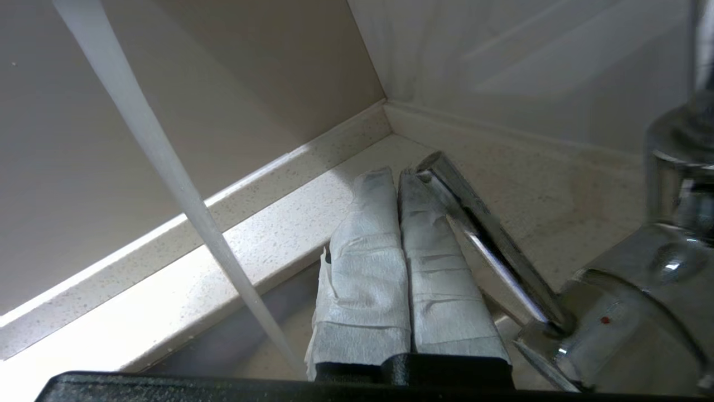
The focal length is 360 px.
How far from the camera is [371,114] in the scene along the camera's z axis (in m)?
0.501

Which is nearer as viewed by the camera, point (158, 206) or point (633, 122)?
point (633, 122)

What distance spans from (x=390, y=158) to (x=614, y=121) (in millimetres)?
272

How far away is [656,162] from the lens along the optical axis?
11.7cm

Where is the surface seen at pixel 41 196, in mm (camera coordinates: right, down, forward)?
(-362, -6, 408)

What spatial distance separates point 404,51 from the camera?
395 mm

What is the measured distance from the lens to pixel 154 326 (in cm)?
36.2

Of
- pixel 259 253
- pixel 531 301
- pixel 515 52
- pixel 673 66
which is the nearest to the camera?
pixel 531 301

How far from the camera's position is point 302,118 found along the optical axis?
18.83 inches

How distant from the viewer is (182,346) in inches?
13.44

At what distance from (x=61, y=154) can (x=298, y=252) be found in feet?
0.966

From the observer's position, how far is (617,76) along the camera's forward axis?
20.2 cm

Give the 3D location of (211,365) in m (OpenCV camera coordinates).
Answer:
(-0.144, 0.160, 0.350)

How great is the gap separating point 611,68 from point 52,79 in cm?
49.9

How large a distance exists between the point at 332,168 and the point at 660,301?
1.394ft

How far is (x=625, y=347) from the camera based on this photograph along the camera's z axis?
106 mm

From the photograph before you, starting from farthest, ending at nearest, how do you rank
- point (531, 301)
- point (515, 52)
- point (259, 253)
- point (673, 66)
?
point (259, 253) → point (515, 52) → point (673, 66) → point (531, 301)

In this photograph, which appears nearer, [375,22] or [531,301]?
[531,301]

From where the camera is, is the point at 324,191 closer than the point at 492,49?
No

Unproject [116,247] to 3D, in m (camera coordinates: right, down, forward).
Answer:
(-0.305, 0.057, 0.450)

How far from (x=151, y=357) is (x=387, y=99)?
1.346 feet

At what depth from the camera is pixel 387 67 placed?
45.1cm
